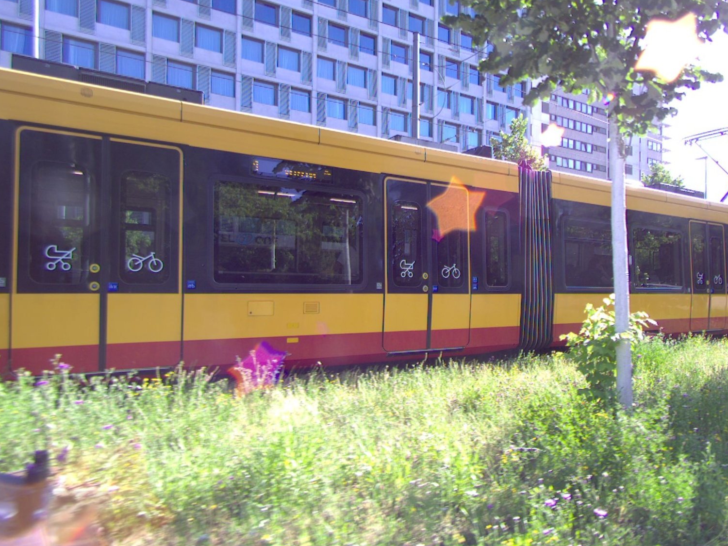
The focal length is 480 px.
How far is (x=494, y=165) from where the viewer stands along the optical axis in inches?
303

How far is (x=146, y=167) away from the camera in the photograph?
5.29m

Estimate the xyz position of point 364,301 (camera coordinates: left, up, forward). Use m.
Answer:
(-0.01, -0.37, 6.44)

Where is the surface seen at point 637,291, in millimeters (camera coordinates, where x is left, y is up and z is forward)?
(-5481, -364, 9363)

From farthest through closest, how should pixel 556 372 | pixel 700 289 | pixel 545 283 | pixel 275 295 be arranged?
1. pixel 700 289
2. pixel 545 283
3. pixel 556 372
4. pixel 275 295

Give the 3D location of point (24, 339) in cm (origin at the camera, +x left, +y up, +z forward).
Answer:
(329, -62, 474)

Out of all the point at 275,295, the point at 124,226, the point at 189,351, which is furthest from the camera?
the point at 275,295

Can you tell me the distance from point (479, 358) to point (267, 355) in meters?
3.96

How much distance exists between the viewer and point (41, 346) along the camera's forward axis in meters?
4.80

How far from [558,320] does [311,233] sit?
4755 millimetres

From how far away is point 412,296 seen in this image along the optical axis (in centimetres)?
680

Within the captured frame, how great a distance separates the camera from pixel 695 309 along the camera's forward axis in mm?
10476

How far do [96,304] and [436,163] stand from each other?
4720 millimetres

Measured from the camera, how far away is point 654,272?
9.89m

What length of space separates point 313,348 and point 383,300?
3.76 feet

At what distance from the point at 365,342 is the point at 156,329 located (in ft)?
8.59

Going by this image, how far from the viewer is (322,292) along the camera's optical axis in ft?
20.2

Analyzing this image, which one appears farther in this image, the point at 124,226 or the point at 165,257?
the point at 165,257

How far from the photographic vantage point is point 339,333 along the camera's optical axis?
6.29 meters

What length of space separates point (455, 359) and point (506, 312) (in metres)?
1.25

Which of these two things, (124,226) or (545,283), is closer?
(124,226)

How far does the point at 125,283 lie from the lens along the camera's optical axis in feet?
16.7

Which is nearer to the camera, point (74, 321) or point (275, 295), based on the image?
point (74, 321)
